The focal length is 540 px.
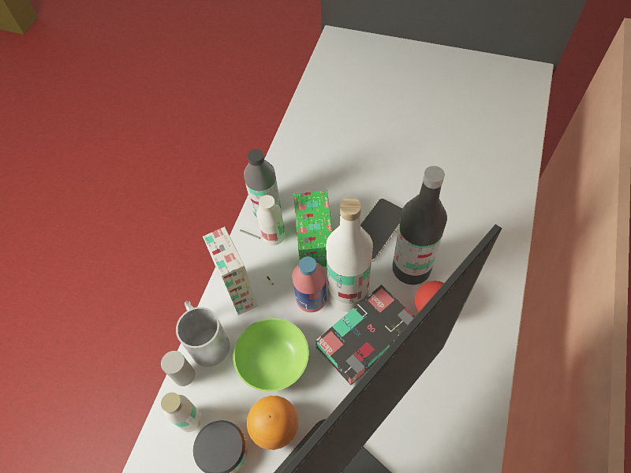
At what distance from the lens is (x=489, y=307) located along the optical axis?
1008 millimetres

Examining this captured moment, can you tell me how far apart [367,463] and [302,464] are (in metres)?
0.46

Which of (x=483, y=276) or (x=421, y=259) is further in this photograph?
(x=483, y=276)

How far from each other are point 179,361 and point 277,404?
18.1 centimetres

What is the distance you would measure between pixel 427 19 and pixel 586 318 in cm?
80.3

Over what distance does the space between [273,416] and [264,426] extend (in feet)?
0.06

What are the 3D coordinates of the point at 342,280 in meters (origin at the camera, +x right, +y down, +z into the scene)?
(0.046, 0.073, 0.902)

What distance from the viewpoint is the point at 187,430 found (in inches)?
35.55

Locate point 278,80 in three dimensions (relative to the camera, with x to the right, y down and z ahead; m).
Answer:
(-0.159, -0.660, 2.279)

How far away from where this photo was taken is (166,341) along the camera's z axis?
5.581ft

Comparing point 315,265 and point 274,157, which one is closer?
point 315,265

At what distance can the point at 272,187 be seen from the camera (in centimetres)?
104.6

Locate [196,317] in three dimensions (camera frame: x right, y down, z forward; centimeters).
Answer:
(-21.0, 14.2, 94.6)

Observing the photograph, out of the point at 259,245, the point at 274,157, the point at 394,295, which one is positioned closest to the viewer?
the point at 394,295

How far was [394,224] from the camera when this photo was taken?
1100 mm

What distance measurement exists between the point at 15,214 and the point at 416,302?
1.64m

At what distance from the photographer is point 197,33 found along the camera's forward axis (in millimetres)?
2457

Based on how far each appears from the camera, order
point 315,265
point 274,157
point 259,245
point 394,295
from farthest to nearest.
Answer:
point 274,157
point 259,245
point 394,295
point 315,265

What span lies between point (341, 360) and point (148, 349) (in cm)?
96.2

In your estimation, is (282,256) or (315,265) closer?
(315,265)

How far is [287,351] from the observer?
975 millimetres

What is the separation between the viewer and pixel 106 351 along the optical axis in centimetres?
169.2

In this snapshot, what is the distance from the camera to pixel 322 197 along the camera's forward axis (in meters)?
1.06
